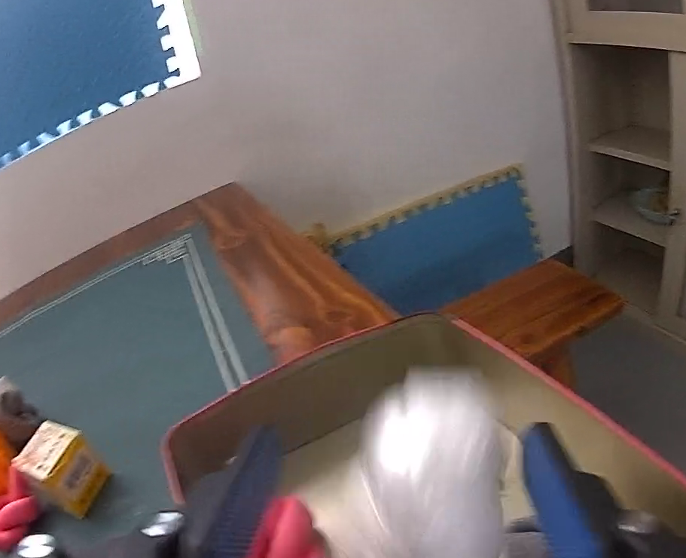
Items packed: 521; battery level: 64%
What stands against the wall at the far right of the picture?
A cabinet with open shelves
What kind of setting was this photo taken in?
Indoors, in a room
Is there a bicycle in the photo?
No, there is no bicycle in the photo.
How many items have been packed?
521 items have been packed.
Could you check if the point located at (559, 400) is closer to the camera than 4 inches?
no
